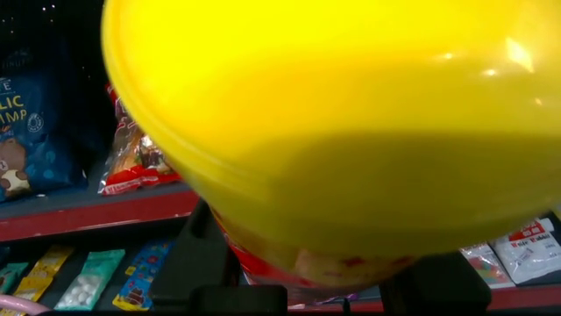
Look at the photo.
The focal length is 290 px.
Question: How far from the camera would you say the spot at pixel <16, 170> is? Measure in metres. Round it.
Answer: Approximately 0.54 m.

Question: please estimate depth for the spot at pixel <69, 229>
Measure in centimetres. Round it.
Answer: Approximately 50 cm.

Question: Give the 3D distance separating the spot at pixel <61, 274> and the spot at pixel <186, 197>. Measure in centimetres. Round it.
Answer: Approximately 81 cm.

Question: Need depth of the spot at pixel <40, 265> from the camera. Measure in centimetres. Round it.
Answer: Approximately 95 cm.

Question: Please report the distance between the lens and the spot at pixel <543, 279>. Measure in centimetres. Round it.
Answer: Approximately 61 cm.

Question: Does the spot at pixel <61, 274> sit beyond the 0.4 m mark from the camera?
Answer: Yes.

